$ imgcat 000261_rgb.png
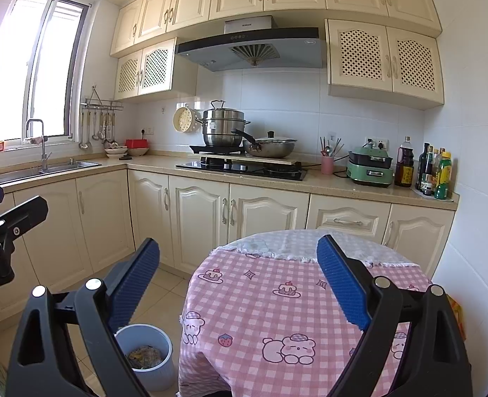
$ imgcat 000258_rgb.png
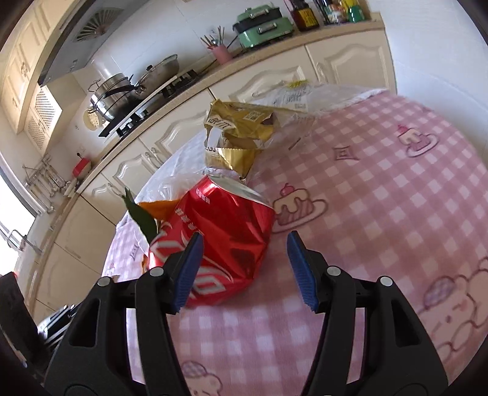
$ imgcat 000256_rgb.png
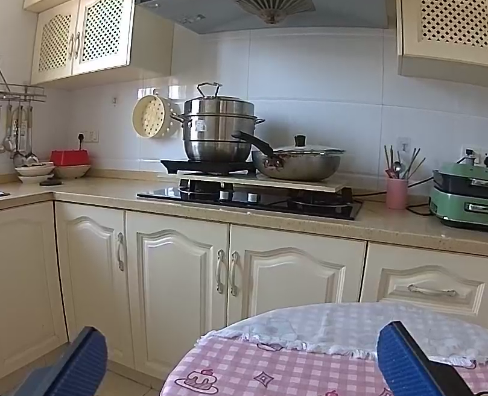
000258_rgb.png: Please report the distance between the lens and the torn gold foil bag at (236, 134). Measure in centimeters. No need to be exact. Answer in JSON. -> {"estimate_cm": 18}
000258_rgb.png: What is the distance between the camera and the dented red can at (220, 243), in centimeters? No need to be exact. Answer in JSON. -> {"estimate_cm": 12}
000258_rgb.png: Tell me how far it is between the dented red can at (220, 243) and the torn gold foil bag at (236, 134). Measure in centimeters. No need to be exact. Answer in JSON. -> {"estimate_cm": 10}
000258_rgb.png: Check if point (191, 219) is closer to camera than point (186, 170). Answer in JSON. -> {"estimate": true}
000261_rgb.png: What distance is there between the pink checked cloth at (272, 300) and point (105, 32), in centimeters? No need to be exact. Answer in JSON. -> {"estimate_cm": 239}
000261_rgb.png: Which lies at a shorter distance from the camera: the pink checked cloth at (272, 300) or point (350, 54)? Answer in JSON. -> {"estimate": "pink checked cloth at (272, 300)"}
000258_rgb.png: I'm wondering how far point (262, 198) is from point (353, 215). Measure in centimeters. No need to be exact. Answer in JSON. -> {"estimate_cm": 7}
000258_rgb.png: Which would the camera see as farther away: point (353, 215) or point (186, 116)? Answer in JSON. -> {"estimate": "point (186, 116)"}
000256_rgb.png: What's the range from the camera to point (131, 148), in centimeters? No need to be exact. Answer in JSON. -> {"estimate_cm": 196}
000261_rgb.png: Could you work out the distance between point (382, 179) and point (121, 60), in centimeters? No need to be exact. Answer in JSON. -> {"estimate_cm": 234}
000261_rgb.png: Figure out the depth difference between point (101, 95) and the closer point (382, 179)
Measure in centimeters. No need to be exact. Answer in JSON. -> {"estimate_cm": 57}
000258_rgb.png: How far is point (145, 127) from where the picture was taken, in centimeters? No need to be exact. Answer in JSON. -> {"estimate_cm": 73}
